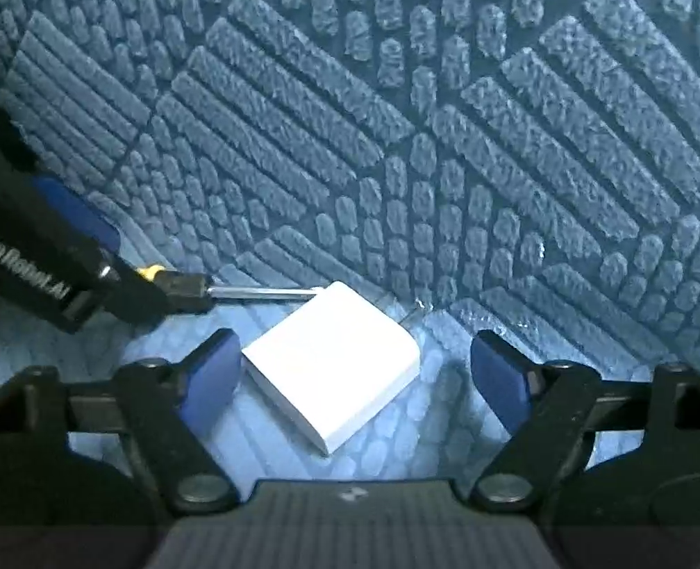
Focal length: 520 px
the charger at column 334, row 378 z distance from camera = 5 inches.
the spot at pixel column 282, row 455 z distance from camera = 6 inches.
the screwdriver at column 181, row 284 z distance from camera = 7 inches.
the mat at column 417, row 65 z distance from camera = 5 inches.
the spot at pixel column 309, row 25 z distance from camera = 5 inches.
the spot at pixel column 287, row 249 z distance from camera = 8 inches.
